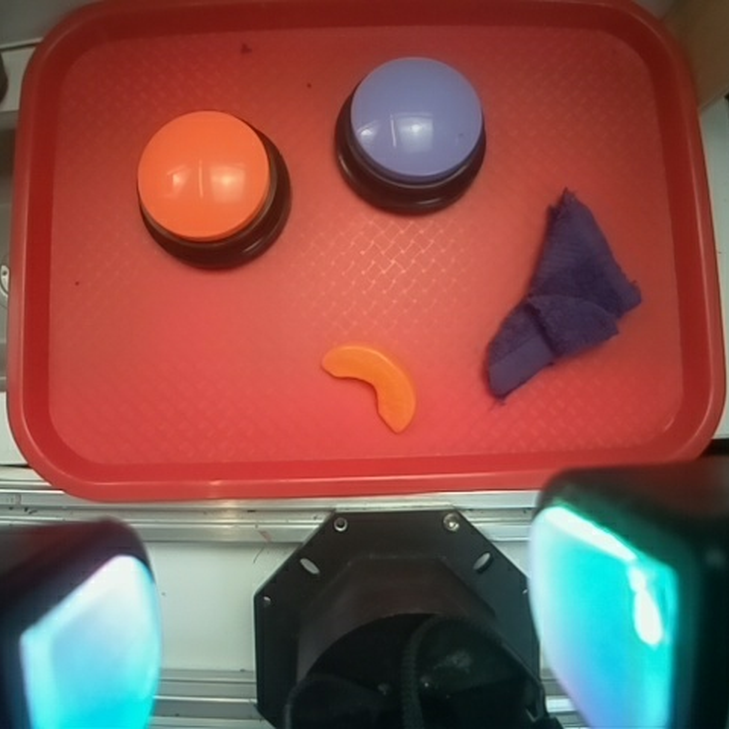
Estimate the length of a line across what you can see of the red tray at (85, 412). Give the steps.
Actual size ≈ 40.6 cm
Opposite edges: (12, 250), (713, 250)
Apparent size = 713 - 12 = 701 px
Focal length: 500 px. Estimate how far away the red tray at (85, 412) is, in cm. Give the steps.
Depth = focal length × actual size / apparent size = 500 × 40.6 / 701 = 29.0 cm
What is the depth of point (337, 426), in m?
0.286
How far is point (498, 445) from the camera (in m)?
0.287
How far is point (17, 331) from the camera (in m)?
0.271
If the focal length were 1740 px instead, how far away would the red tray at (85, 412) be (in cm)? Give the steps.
Depth = focal length × actual size / apparent size = 1740 × 40.6 / 701 = 100.8 cm
